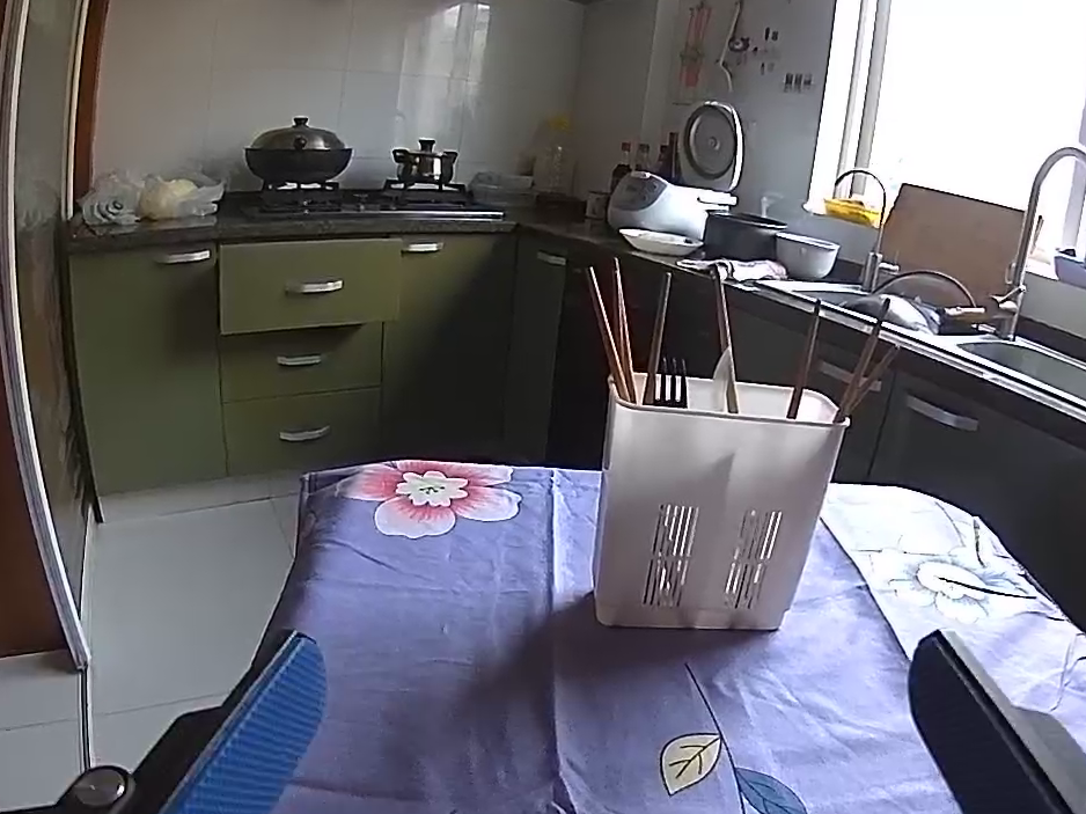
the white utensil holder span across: 13.8 centimetres
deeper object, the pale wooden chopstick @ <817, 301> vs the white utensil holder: the pale wooden chopstick
